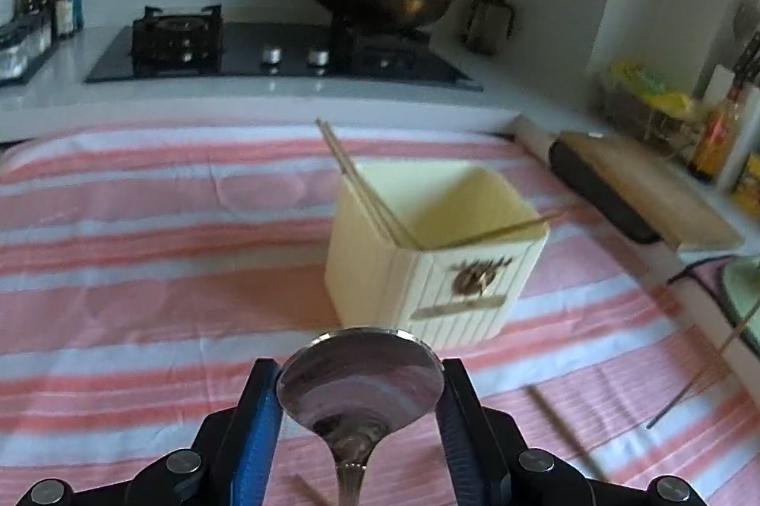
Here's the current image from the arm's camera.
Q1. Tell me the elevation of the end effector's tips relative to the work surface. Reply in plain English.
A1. The drop is 21.3 centimetres.

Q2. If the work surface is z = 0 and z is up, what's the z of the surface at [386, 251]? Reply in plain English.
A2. Its height is 11.5 centimetres.

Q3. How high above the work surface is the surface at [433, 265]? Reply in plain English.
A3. Its height is 11.0 centimetres.

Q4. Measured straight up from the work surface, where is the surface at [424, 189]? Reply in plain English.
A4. Its height is 9.5 centimetres.

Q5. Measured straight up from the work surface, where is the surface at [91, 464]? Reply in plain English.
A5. It's 0.0 centimetres up.

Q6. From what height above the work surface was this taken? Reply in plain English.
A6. The camera is at 32.2 centimetres.

